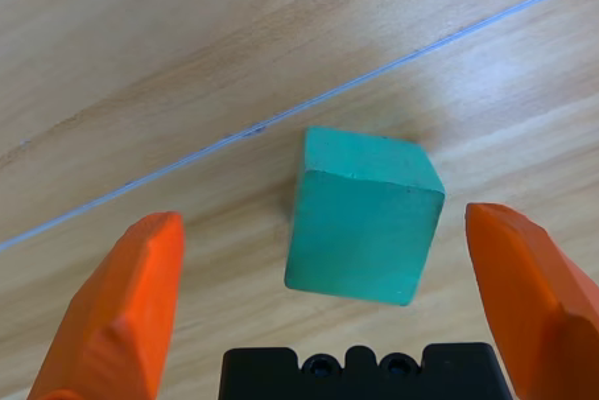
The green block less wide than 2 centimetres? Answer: no
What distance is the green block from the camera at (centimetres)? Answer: The green block sits about 14.5 centimetres away.
